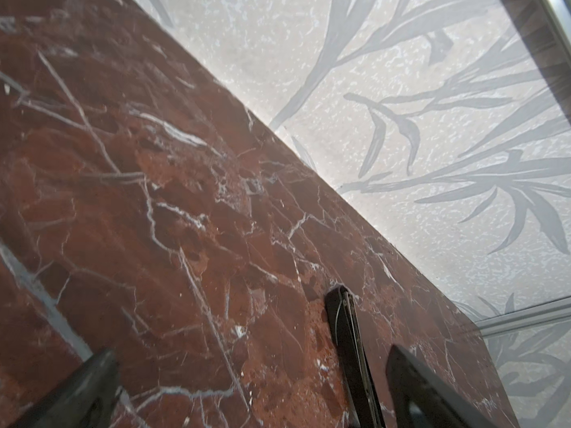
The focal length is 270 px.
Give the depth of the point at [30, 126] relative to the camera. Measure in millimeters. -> The point at [30, 126] sits about 197mm away.
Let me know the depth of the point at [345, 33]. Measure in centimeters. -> The point at [345, 33] sits about 45cm away.
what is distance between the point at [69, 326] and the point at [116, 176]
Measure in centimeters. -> Approximately 13cm.
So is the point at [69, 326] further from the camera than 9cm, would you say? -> Yes.
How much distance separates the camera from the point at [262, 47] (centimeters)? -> About 46cm.
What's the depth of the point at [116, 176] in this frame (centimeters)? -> Close to 23cm.
